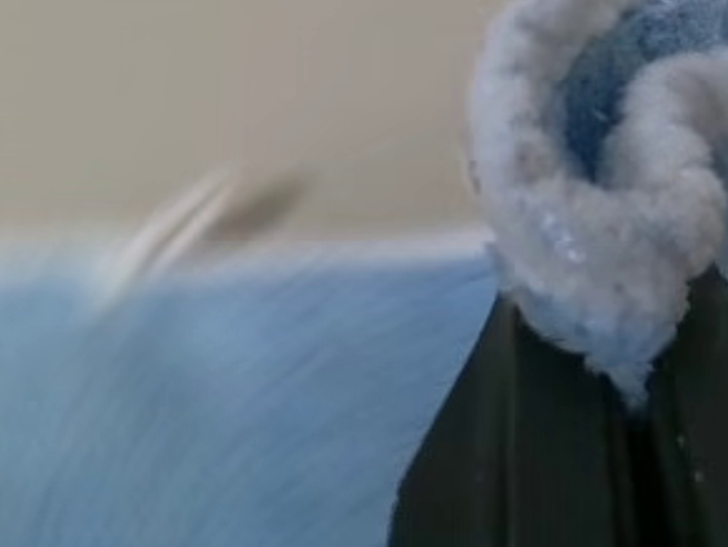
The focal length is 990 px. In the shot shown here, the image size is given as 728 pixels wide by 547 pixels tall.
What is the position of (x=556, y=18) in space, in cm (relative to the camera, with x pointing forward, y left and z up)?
(8.1, -1.6, 2.1)

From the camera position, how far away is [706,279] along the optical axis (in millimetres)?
72

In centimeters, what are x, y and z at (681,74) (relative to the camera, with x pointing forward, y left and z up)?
(8.2, -2.7, 1.7)

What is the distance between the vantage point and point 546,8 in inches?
3.18

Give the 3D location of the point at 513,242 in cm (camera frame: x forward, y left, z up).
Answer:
(7.5, -1.1, 0.2)

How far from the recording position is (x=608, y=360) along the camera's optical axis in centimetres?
6.9

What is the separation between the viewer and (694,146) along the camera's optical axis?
0.246 ft

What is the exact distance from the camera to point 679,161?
7.4cm

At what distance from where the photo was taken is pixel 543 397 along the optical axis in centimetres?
6.7

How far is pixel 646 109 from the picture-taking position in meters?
0.079

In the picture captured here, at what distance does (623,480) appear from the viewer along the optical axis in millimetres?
66

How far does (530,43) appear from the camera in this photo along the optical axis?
80mm
